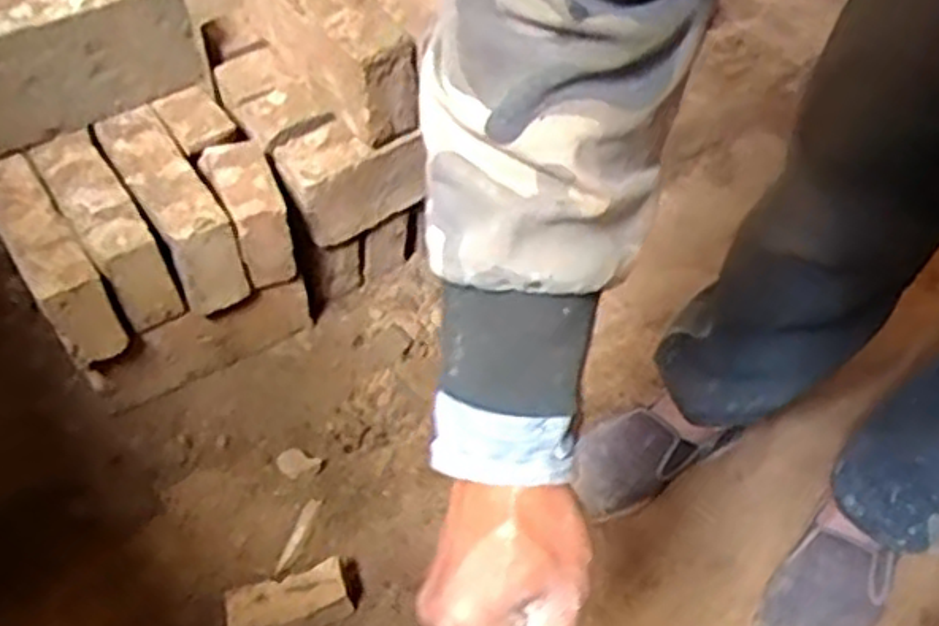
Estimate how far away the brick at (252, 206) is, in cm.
92.0
